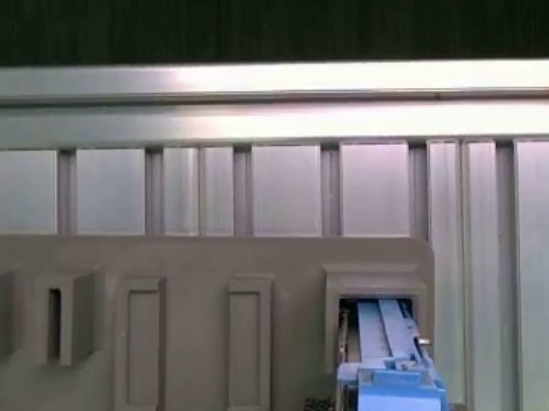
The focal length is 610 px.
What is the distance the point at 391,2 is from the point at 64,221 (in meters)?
0.90

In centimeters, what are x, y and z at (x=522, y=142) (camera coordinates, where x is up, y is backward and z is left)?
(2.9, -26.3, -11.3)

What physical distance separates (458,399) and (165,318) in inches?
5.32

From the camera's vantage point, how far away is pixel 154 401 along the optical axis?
27.1cm

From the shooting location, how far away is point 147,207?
0.926ft

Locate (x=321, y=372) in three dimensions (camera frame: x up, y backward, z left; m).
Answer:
(-0.072, -0.267, -0.021)

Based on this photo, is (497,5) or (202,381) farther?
(497,5)

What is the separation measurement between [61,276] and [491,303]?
185mm

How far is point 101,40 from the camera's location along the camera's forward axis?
1.10m

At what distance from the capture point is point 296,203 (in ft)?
0.90

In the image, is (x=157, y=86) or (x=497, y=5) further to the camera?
(x=497, y=5)

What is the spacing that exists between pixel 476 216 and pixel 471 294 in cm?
3.5

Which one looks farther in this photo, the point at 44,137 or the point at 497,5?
the point at 497,5

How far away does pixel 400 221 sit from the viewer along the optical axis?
270mm

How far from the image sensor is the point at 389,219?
0.27 m

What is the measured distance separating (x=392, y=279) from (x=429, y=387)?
0.402 feet

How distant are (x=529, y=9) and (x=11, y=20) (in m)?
0.94

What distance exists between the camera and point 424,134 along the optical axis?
0.878 ft

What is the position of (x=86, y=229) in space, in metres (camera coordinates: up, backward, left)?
(-0.010, -0.284, 0.084)

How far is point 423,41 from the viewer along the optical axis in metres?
1.05

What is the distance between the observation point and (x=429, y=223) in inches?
10.59
